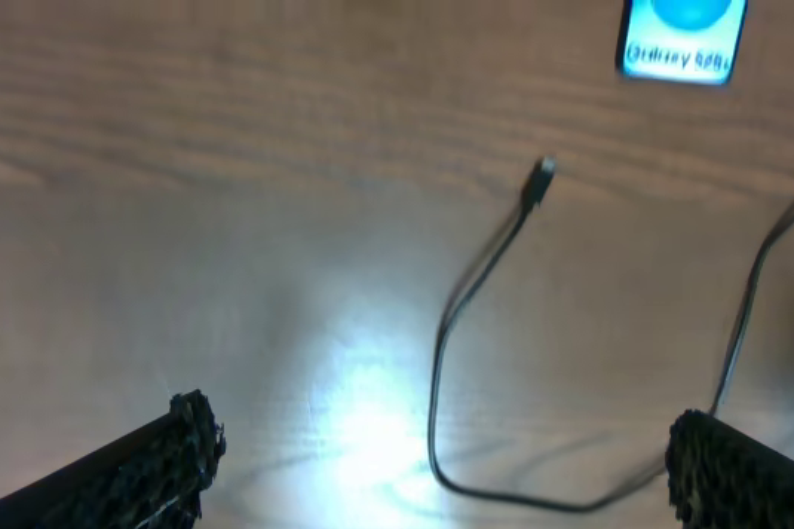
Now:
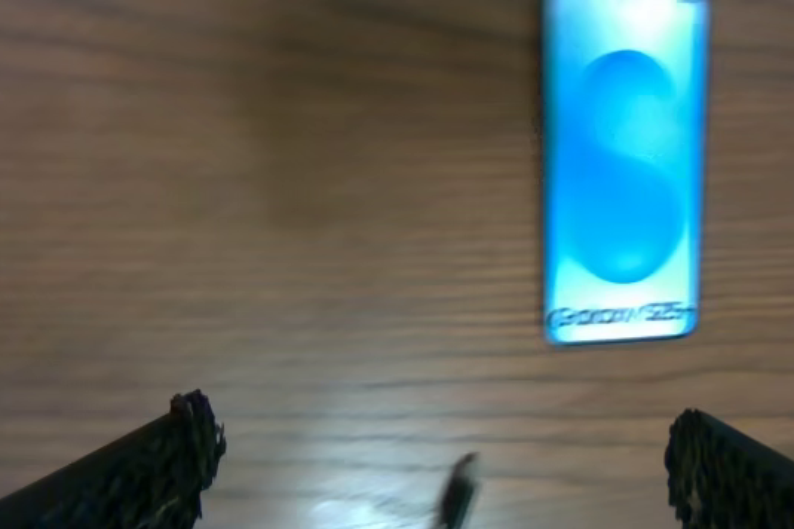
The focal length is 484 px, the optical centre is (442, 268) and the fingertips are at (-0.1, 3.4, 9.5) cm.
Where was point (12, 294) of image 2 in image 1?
out of view
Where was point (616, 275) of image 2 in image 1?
[680, 21]
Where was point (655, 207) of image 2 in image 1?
out of view
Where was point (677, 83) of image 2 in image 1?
out of view
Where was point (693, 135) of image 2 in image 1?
out of view
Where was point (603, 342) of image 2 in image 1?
[660, 80]
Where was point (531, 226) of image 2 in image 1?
out of view
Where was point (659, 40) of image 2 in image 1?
out of view
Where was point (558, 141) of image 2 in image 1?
out of view
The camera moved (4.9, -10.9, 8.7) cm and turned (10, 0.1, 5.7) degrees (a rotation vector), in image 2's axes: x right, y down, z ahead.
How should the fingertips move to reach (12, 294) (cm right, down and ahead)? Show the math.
Same point in image 1: out of view, so can't triangulate
Depth by eye ≈ 18.2 cm
Right of the camera ≈ -16.4 cm
Down from the camera ≈ 1.0 cm
From the fingertips = (right, down, depth) - fingertips = (-16.4, 1.0, 18.2) - (-0.1, 3.4, 9.5) = (-16.3, -2.4, 8.7) cm
Would closing now pinch that exact spot? no
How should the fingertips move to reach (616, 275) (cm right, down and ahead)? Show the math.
Same point in image 1: (680, 21)
Lens distortion: small
With the camera's turn undone = (680, 21) rotated by (-10, -0.1, -5.7) degrees = (642, 100)
Parallax in y = 100 - 275 = -175 px
Pixels from centre = 100 - 268 = -168 px
Depth = (focal length · move down - pixels from centre · move ahead) / parallax = (484 · (-10.9) - (-168) · 8.7) / (-175) = (-5275.6 - (-1461.6)) / (-175) = -3814 / (-175) = 21.8 cm
Right of the camera = (x - centre x) · depth / focal length = (616 - 442) · 21.8 / 484 = 7.8 cm
Down from the camera = (y - centre y) · depth / focal length = (275 - 268) · 21.8 / 484 = 0.3 cm
From the fingertips = (right, down, depth) - fingertips = (7.8, 0.3, 21.8) - (-0.1, 3.4, 9.5) = (7.9, -3.1, 12.3) cm
Would closing now pinch that exact spot? no
